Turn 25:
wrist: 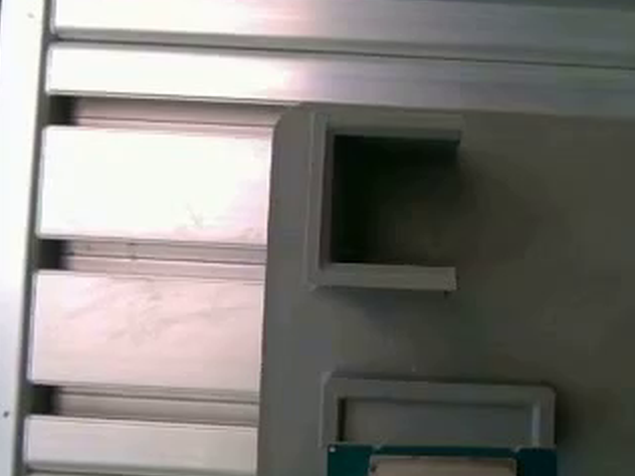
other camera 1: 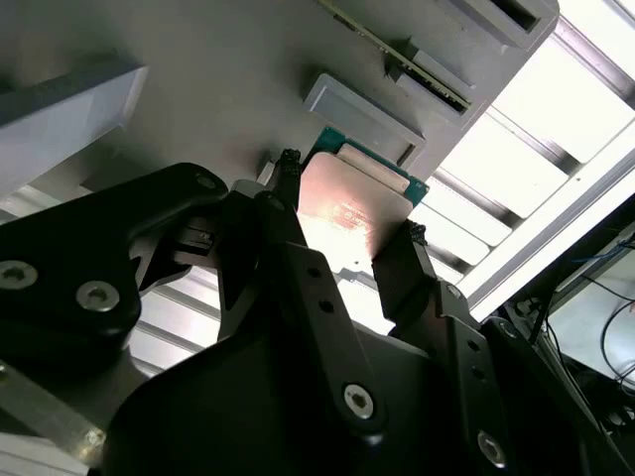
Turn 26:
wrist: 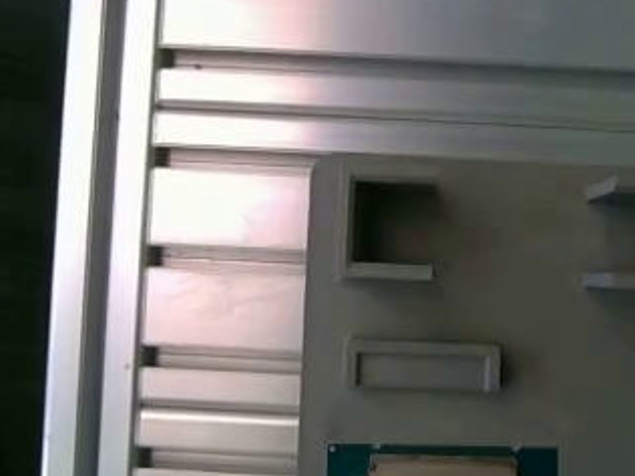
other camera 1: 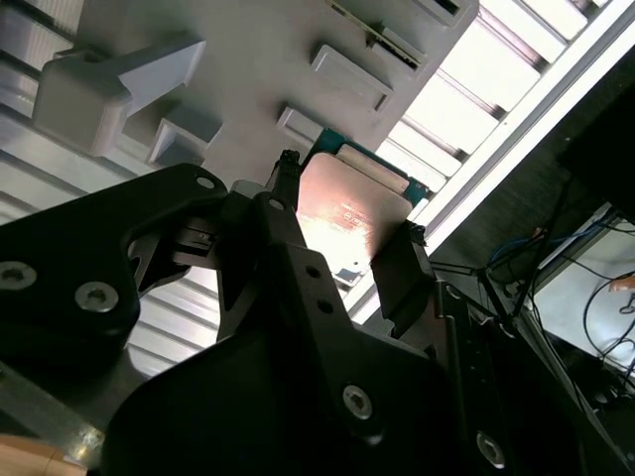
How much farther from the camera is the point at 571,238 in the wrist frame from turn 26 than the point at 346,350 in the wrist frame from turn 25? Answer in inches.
3.7 inches
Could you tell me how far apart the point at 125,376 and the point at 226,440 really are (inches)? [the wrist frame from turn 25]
roughly 1.3 inches
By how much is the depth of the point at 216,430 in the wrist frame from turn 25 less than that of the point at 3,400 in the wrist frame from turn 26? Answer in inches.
38.8 inches
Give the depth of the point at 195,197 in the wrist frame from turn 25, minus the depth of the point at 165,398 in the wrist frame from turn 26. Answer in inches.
-4.0 inches
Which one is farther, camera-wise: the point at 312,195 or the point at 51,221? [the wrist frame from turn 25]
the point at 51,221
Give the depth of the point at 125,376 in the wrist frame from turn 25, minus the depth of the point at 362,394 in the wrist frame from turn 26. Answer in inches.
-3.3 inches
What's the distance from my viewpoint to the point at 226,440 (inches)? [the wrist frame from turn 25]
roughly 8.7 inches
